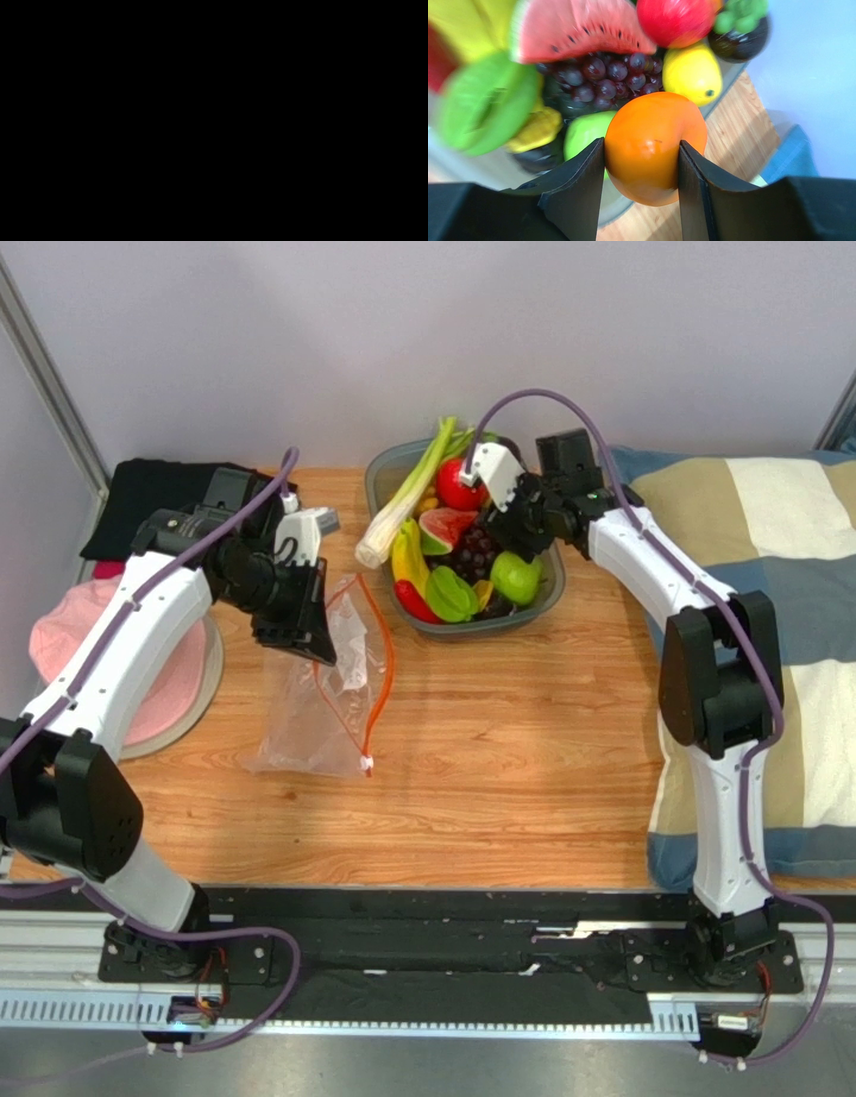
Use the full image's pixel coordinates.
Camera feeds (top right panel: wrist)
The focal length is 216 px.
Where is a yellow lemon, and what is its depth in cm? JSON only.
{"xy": [692, 73], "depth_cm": 22.0}
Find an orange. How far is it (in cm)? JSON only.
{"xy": [654, 125], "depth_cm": 12.4}
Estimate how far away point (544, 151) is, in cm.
20.7
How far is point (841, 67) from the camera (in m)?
0.25
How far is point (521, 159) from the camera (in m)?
0.21
